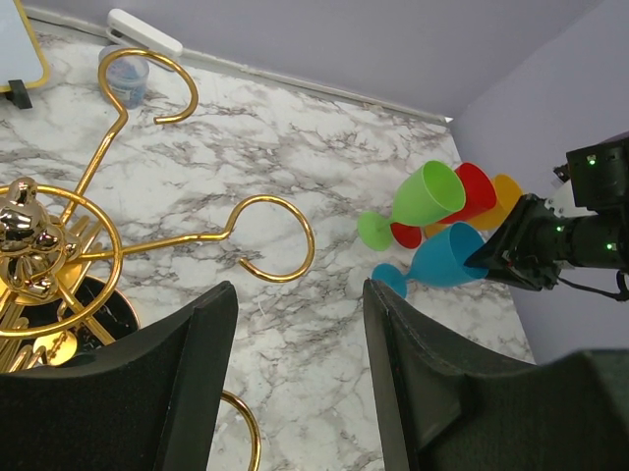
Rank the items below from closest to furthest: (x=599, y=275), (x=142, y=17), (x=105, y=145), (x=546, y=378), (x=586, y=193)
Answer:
(x=546, y=378) < (x=105, y=145) < (x=586, y=193) < (x=142, y=17) < (x=599, y=275)

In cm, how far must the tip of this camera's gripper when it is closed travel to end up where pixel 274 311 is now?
38.4

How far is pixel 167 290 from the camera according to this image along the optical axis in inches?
18.16

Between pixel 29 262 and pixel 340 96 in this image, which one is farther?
pixel 340 96

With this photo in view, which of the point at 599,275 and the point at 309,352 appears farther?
the point at 599,275

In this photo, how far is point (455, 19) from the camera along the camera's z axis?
26.93 inches

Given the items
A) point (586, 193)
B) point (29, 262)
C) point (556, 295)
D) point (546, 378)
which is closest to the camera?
point (546, 378)

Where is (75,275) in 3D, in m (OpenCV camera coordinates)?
(-0.107, 0.015, 0.168)

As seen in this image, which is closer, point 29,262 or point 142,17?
point 29,262

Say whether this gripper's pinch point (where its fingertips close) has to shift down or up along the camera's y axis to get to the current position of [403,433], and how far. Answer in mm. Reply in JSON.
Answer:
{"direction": "down", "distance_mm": 25}

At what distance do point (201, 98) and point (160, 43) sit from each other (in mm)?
91

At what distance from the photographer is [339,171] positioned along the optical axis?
0.690m

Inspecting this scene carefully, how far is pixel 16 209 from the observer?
0.124m

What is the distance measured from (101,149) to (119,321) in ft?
0.920

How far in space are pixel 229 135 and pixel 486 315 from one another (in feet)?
1.894

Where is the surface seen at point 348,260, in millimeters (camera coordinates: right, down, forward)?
(49, 32, 621)

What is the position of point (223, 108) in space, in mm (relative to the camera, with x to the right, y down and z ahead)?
(-151, -211, 612)

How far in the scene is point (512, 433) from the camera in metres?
0.045

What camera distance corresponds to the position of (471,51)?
0.770 metres

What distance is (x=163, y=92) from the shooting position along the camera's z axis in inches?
22.31

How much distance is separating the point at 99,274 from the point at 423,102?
764mm

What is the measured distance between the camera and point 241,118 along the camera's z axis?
2.043ft

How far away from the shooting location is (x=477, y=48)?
76.4 centimetres

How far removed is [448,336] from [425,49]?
2.553ft

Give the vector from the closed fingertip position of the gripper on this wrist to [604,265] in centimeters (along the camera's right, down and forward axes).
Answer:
(28.9, 0.6, 22.5)

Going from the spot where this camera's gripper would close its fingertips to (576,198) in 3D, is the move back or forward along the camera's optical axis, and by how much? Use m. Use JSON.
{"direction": "forward", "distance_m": 0.229}

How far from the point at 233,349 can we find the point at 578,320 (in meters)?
0.660
